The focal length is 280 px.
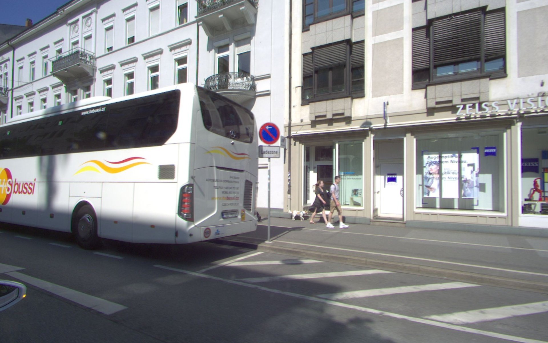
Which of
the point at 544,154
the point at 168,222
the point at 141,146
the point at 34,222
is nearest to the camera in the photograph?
the point at 168,222

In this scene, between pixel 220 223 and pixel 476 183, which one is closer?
pixel 220 223

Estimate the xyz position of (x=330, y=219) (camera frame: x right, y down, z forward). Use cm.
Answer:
(201, 148, 1011)

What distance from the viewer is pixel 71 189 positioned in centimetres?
688

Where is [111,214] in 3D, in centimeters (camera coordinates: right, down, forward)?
(-352, 79, 606)

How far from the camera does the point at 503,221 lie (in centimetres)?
898

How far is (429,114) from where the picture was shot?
1007 centimetres

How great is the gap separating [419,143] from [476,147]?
1913mm

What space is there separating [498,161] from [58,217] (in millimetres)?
13888

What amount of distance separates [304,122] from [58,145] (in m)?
8.77

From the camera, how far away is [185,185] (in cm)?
512

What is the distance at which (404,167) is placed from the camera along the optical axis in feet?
37.9

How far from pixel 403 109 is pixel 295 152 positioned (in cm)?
464

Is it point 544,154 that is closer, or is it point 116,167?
point 116,167

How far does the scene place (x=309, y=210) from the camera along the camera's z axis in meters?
11.0

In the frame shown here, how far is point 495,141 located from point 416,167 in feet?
9.62

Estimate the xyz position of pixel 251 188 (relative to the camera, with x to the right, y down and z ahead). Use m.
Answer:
(-0.57, 0.28, 6.95)

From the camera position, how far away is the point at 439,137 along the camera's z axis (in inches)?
425

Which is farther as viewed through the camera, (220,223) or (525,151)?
(525,151)

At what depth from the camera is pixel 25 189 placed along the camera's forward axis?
8.07 metres

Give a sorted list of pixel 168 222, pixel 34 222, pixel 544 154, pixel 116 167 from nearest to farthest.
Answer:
1. pixel 168 222
2. pixel 116 167
3. pixel 34 222
4. pixel 544 154

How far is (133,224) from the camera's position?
18.7 ft

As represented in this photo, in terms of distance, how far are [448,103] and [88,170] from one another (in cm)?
1105
